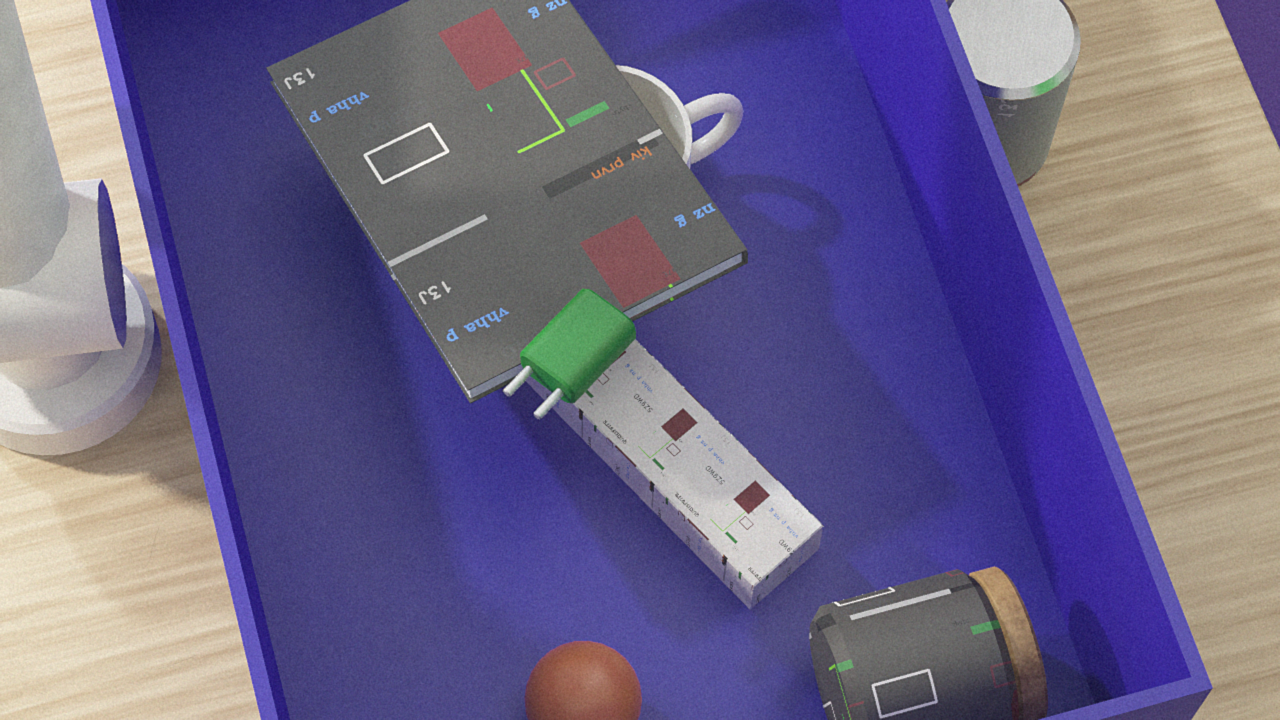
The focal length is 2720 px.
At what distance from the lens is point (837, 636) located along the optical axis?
4.188 ft

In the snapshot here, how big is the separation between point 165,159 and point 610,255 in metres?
0.28

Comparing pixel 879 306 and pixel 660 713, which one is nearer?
pixel 660 713

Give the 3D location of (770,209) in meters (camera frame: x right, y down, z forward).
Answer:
(0.070, -0.081, 1.462)

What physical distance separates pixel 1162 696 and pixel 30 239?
0.56 metres

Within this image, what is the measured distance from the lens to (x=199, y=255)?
1.45m

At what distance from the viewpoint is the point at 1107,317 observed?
144.1 cm

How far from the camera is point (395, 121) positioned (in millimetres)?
1381

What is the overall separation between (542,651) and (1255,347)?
41.1 cm

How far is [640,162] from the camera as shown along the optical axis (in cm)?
135.9

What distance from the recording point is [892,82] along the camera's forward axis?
1436 millimetres

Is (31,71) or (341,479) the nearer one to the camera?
(31,71)

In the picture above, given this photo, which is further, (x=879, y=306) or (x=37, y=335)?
(x=879, y=306)

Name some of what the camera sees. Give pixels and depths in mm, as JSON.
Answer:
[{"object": "charger", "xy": [575, 349], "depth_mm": 1281}, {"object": "ball", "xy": [583, 685], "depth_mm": 1291}]

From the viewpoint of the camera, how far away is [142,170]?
127.8 centimetres

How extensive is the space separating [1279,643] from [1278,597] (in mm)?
25

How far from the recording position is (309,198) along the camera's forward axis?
146.1cm

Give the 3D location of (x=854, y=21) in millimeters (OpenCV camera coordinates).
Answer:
(117, -185, 1485)
